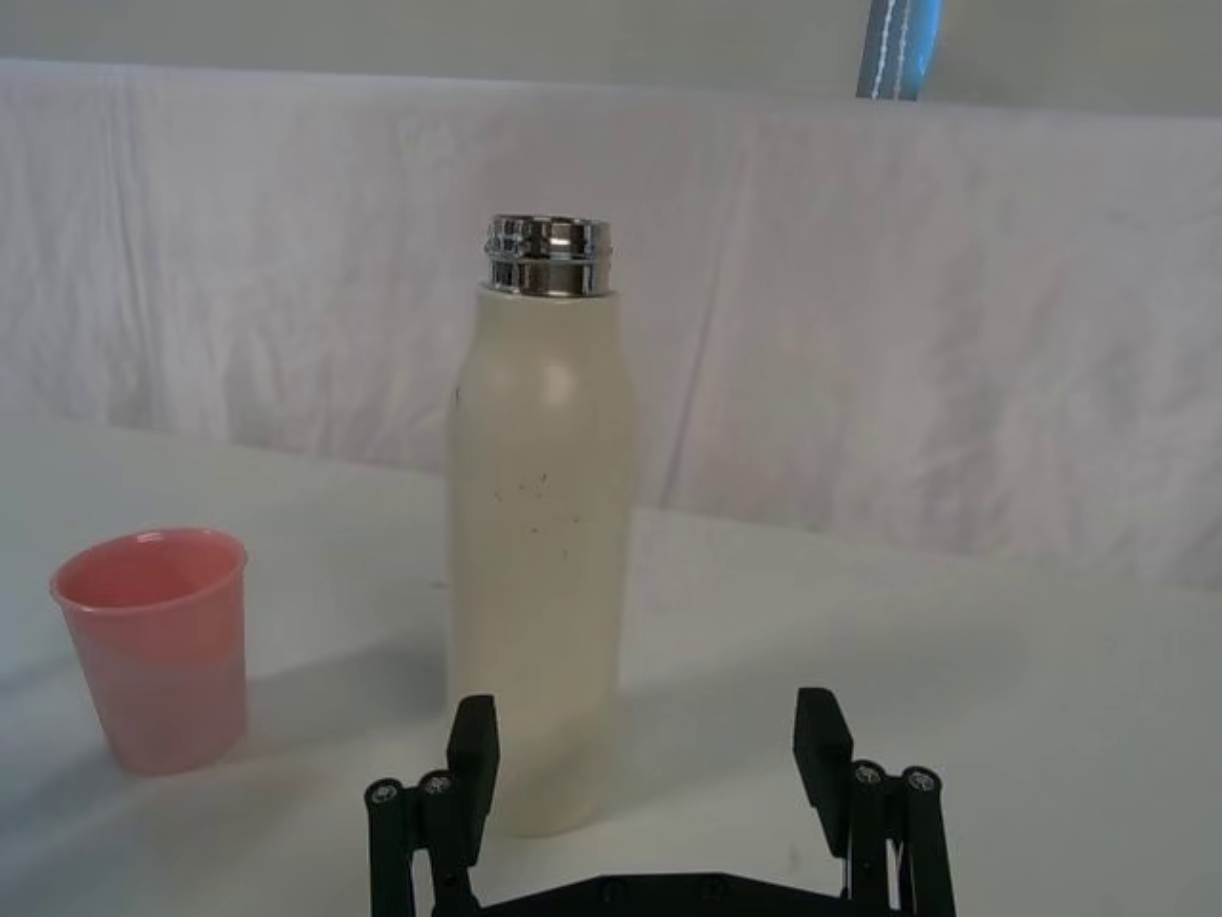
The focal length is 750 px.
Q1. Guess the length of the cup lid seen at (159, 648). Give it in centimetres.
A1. 10.0

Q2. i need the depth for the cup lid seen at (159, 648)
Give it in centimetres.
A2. 28.0

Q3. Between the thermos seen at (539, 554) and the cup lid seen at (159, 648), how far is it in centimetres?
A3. 15.6

